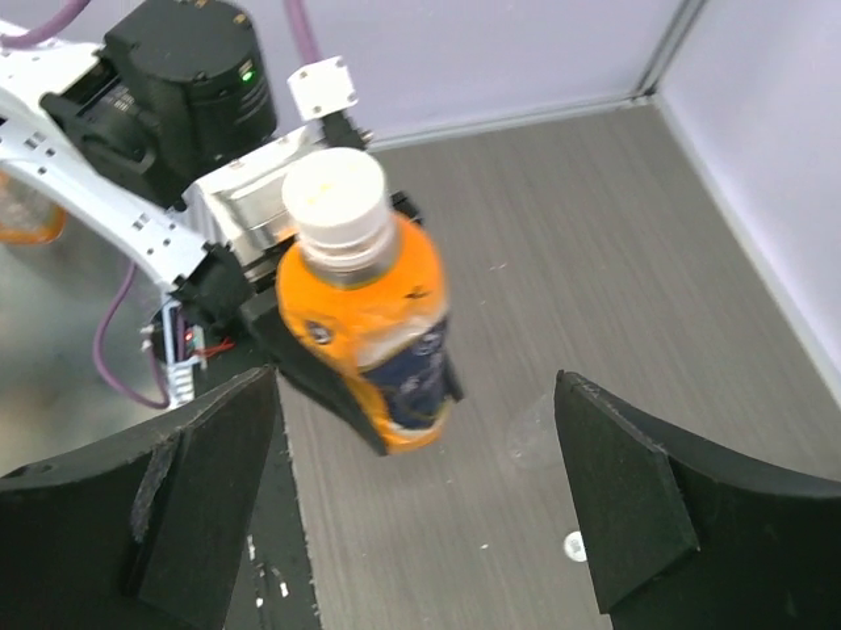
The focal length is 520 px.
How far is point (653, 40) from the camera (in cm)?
84.4
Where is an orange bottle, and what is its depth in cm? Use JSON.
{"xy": [360, 278], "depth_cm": 16.9}
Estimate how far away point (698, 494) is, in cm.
7.2
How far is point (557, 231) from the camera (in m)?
0.76
